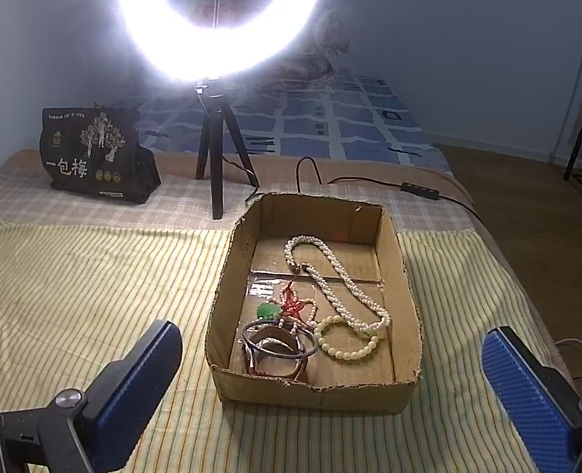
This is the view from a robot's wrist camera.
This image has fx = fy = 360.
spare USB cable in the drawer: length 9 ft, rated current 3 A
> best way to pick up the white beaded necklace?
Grip a strand gently and lift slowly so it doesn't snag or break.
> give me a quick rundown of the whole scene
An open cardboard box of jewellery sits on a striped cloth between two gripper fingers. Behind it are a lit ring light on a black tripod and a black printed bag, with a blue patterned surface further back.
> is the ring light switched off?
No, it's glowing brightly.
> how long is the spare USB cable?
9 ft
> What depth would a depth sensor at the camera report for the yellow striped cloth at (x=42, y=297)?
approximately 371mm
